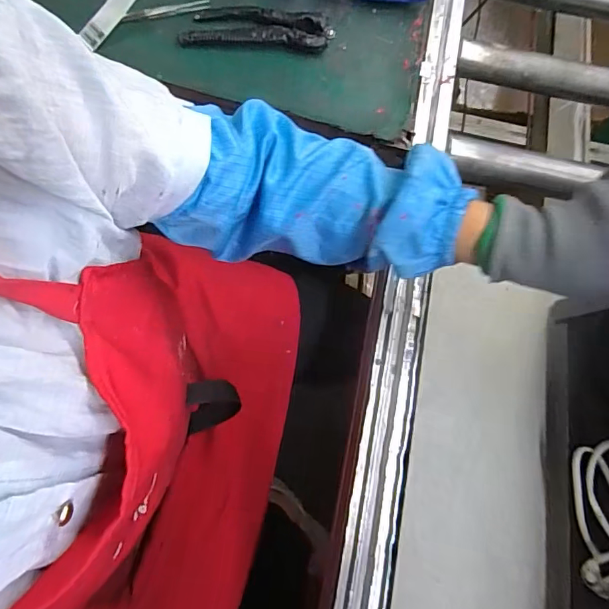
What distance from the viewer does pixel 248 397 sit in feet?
1.98

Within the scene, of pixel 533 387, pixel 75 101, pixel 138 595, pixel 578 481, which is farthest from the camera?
pixel 138 595

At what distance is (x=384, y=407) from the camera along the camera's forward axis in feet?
1.57

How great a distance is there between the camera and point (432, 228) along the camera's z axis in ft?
1.00

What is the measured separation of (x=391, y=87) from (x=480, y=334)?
0.947ft

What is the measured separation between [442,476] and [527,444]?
8.6 centimetres

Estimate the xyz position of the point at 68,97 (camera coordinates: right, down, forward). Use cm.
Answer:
(-11.7, -10.3, 21.0)

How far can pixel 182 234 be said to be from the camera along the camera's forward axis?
0.34m

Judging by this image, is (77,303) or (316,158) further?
(316,158)

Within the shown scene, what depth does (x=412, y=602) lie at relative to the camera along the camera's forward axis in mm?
443

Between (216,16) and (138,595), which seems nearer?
(216,16)

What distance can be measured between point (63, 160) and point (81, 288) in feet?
0.23

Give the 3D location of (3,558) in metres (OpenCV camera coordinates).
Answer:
(-0.126, 0.103, 0.210)

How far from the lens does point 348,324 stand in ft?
2.19

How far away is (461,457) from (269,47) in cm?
47.5

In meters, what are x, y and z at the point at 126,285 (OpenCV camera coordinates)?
(-0.114, -0.014, 0.292)

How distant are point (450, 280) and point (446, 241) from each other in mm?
198

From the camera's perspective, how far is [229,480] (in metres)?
0.62

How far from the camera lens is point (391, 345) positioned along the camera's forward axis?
0.49m

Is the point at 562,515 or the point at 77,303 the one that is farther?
the point at 562,515

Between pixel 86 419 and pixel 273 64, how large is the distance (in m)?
0.44

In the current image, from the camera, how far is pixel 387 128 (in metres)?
0.49

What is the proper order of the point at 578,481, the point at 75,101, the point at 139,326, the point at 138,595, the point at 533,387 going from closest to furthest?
the point at 75,101
the point at 139,326
the point at 578,481
the point at 533,387
the point at 138,595
